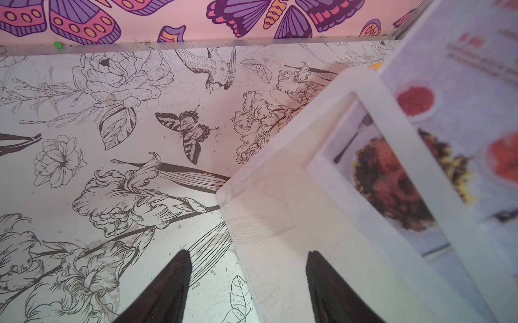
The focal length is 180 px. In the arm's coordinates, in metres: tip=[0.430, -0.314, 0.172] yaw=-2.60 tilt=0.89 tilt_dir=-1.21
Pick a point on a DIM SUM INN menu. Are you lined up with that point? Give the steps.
DIM SUM INN menu: pixel (450, 77)
Going straight down, the gripper lands at: (223, 247)
Error right in the picture ≈ 0.057 m
Error up in the picture ≈ 0.059 m
Picture right, in the arm's axes = (cos(yaw), sin(yaw)) = (cos(-2.60), sin(-2.60)) = (-0.857, -0.516)
Picture up, in the arm's axes = (-sin(yaw), cos(yaw)) = (0.516, -0.857)
Move = error right × picture right + error up × picture up = 0.057 × (-0.857, -0.516) + 0.059 × (0.516, -0.857) = (-0.018, -0.080) m
Target = tip + move = (0.430, -0.314) + (-0.018, -0.080) = (0.412, -0.394) m
Length of the move = √((-0.018)² + (-0.080)²) = 0.082 m
Lined up (within 0.02 m)? 0.082 ≥ 0.02, so no
